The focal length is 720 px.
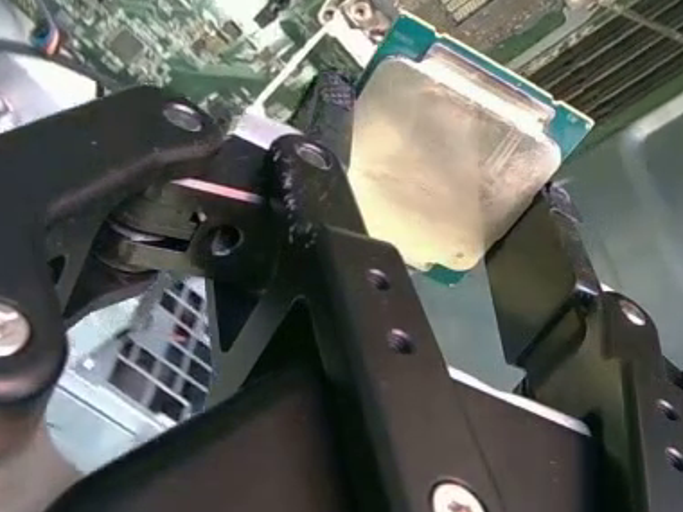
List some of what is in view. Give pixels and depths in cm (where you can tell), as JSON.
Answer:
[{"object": "cpu", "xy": [446, 157], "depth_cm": 14.0}, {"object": "thin wire lever", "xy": [662, 31]}]

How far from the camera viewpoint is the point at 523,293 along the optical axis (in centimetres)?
13.7

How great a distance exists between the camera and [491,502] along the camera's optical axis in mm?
65

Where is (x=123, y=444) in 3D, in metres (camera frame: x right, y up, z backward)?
(-0.096, -0.083, -0.329)

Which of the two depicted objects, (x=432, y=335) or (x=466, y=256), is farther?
(x=466, y=256)

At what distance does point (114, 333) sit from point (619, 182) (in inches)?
8.29

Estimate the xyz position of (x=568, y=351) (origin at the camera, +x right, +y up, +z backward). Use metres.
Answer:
(0.037, -0.015, -0.115)

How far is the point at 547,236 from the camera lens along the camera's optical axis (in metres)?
0.137

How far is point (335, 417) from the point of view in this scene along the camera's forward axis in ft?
0.243

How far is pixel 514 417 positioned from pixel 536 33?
22.5 cm

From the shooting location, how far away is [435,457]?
66 millimetres

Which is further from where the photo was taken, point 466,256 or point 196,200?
point 466,256

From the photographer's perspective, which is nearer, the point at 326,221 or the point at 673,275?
the point at 326,221

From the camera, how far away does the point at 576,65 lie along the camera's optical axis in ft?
0.930

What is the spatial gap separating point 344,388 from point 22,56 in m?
0.298

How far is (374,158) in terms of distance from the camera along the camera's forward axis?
14.2 cm

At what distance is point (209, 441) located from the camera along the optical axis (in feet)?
0.220

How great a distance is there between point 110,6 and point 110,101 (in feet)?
0.693
